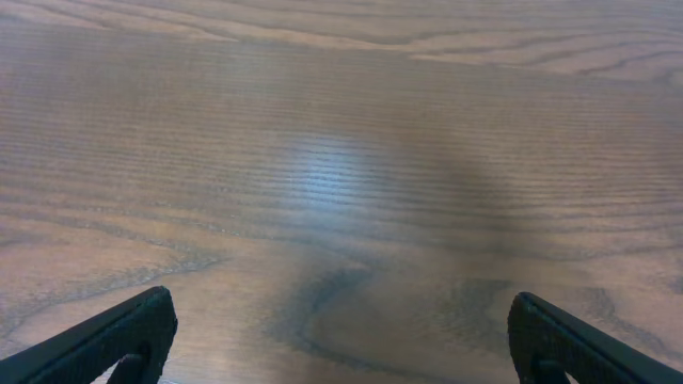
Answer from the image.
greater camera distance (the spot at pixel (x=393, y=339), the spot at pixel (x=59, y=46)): The spot at pixel (x=59, y=46).
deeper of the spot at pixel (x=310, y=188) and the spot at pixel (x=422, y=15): The spot at pixel (x=422, y=15).
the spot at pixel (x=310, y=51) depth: 27.9cm.
